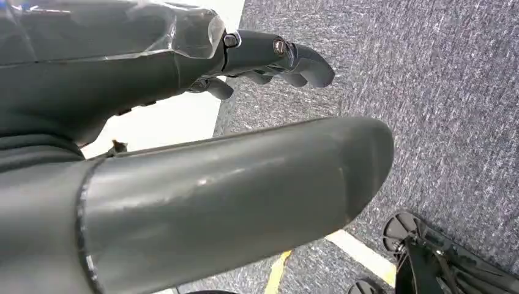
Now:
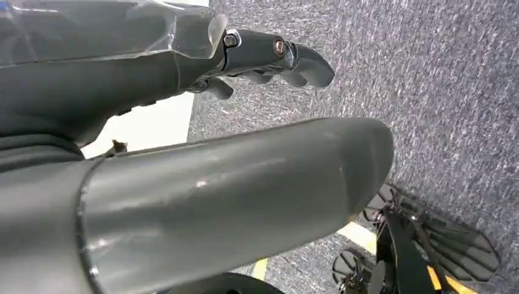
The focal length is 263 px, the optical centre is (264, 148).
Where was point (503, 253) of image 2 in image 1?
out of view
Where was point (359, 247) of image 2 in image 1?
[377, 278]
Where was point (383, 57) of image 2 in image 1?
[412, 80]
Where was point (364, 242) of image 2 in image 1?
[383, 273]
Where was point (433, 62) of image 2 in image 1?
[466, 87]
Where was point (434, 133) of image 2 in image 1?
[465, 162]
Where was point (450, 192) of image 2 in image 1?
[482, 228]
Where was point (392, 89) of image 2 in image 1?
[420, 114]
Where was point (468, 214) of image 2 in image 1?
[503, 255]
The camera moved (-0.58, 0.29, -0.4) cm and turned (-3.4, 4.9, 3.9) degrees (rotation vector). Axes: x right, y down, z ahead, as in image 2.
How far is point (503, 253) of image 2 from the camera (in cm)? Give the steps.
Same point in image 1: out of view, so can't triangulate
Depth by eye ≈ 41.7 cm
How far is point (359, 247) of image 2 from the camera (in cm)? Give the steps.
Same point in image 1: (377, 278)
Lens distortion: small
With the camera's turn undone = (377, 278) rotated by (3.4, -4.9, -3.9) degrees = (356, 249)
Parallax in x = 356 - 359 = -3 px, too small to triangulate
Depth by eye ≈ 58.7 cm
